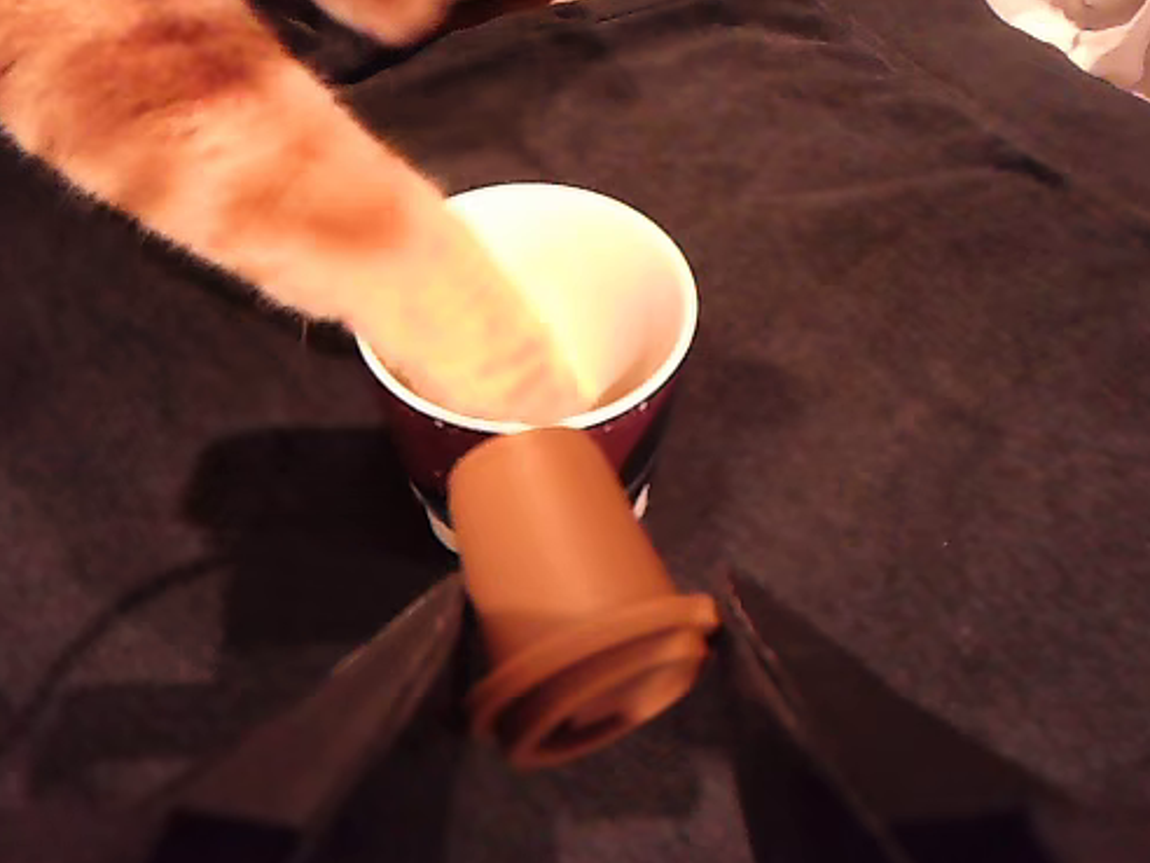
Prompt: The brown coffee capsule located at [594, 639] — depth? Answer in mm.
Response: Roughly 108 millimeters

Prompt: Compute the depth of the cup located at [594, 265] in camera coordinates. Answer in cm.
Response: Roughly 28.0 centimeters

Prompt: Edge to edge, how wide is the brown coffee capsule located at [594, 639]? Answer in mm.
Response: Roughly 23 millimeters

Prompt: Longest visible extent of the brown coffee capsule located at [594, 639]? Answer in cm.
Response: Roughly 3.8 centimeters

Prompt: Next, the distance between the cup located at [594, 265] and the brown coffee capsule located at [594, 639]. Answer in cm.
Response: Roughly 18.1 centimeters

